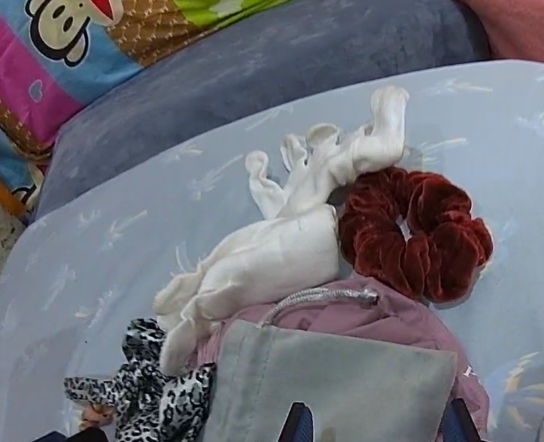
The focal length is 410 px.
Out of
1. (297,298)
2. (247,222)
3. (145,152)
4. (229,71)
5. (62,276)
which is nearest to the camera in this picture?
(297,298)

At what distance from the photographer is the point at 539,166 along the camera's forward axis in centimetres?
21.1

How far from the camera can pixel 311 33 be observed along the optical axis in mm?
594

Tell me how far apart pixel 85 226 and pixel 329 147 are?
27.8cm

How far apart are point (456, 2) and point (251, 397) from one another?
2.049 feet

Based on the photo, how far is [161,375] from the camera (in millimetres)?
178

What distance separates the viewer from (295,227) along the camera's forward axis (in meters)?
0.193

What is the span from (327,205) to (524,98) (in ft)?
0.644

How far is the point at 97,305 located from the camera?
11.42 inches

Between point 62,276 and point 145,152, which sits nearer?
point 62,276

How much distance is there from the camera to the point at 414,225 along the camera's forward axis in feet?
0.630

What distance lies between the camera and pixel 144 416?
0.524ft

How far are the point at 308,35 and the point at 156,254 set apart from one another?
0.435m

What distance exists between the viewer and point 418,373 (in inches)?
4.91

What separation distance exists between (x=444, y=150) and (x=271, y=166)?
4.91 inches

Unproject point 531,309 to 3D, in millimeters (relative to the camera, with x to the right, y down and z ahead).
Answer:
(111, 35, 152)

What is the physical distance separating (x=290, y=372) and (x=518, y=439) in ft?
0.298

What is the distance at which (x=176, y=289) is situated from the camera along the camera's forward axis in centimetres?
19.0

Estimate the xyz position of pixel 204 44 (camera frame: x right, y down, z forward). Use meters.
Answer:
(-0.152, -0.358, 0.787)

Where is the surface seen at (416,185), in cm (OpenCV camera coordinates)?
(7.1, -1.9, 20.1)

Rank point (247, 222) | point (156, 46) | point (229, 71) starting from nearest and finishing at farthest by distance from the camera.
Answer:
point (247, 222) → point (229, 71) → point (156, 46)

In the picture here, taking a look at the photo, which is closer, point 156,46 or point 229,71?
point 229,71
